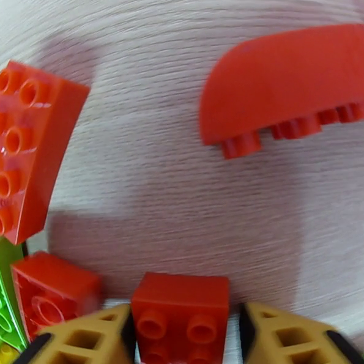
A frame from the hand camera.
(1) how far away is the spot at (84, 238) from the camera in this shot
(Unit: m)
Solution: 0.095 m.
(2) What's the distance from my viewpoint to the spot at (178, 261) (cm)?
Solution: 9.0 cm.
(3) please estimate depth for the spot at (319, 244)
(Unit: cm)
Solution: 8.1 cm.
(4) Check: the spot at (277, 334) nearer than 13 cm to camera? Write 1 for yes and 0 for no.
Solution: 1
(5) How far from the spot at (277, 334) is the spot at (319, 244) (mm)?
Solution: 35 mm.
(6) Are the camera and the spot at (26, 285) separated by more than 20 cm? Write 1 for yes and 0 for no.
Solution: 0
